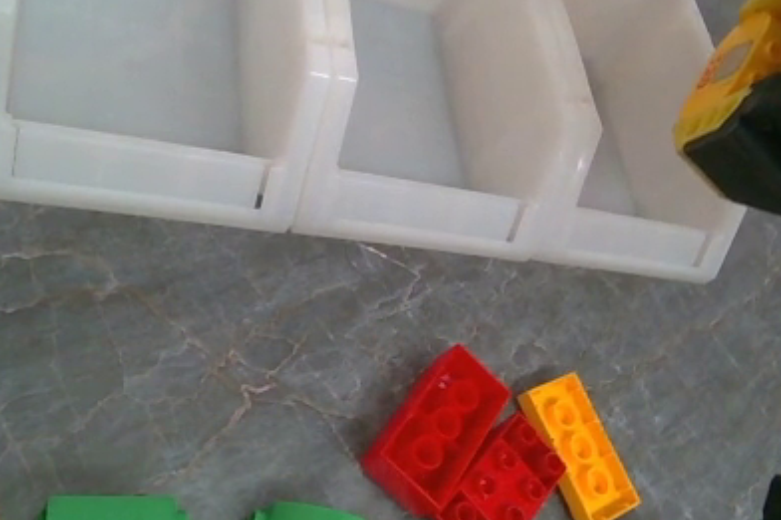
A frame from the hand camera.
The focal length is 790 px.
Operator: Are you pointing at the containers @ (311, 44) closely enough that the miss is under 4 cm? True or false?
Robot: true
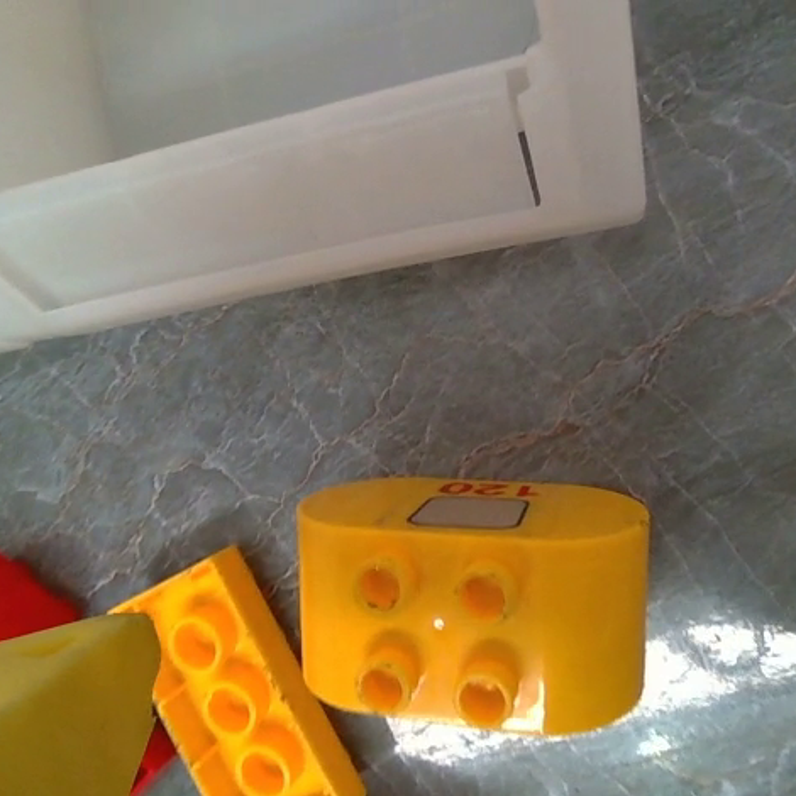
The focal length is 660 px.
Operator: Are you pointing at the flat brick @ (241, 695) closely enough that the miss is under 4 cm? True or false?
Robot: false
